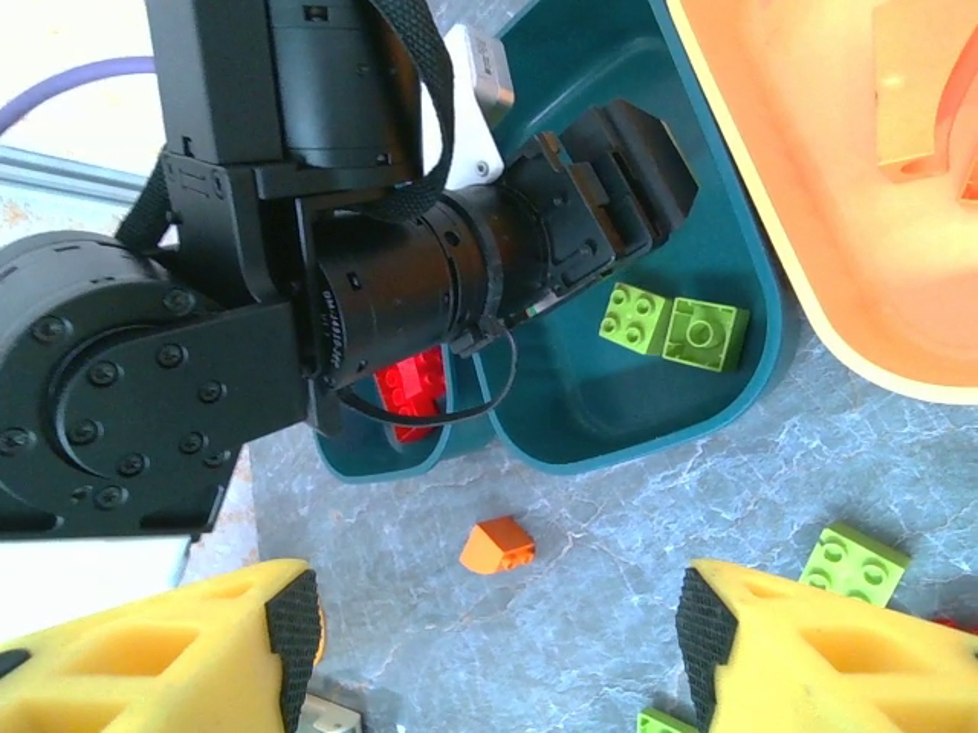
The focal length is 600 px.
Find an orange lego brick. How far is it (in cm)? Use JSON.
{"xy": [497, 545], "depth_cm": 37.5}
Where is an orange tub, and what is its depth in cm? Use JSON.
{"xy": [877, 252], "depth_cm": 25.7}
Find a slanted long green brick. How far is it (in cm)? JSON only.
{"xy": [853, 565], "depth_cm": 25.0}
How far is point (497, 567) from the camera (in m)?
0.374
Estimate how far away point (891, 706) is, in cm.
5.6
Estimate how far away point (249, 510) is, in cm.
69.1
